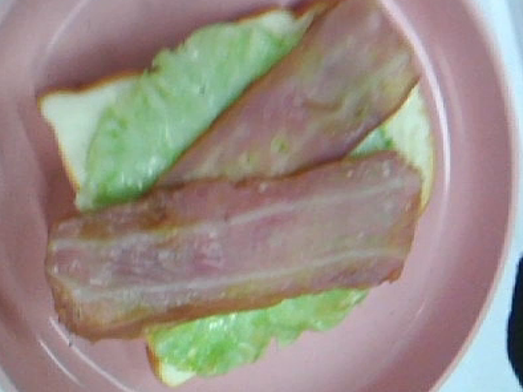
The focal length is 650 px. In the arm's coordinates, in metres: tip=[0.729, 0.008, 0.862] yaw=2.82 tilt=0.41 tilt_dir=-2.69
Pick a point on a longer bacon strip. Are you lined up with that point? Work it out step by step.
Longer bacon strip: at (201, 247)
Where the gripper would land: (151, 204)
Gap right in the image ≈ 0.016 m
Gap up in the image ≈ -0.015 m
Image right, in the arm's axes = (cos(yaw), sin(yaw)) = (cos(2.82), sin(2.82)) = (-0.949, 0.316)
Image up, in the arm's axes = (-sin(yaw), cos(yaw)) = (-0.316, -0.949)
Move = gap right × image right + gap up × image up = 0.016 × (-0.949, 0.316) + (-0.015) × (-0.316, -0.949) = (-0.010, 0.019) m
Goal = tip + move = (0.729, 0.008) + (-0.010, 0.019) = (0.719, 0.027) m
Distance to move = √((-0.010)² + 0.019²) = 0.021 m
Lined up (within 0.02 m)? 0.021 ≥ 0.02, so no
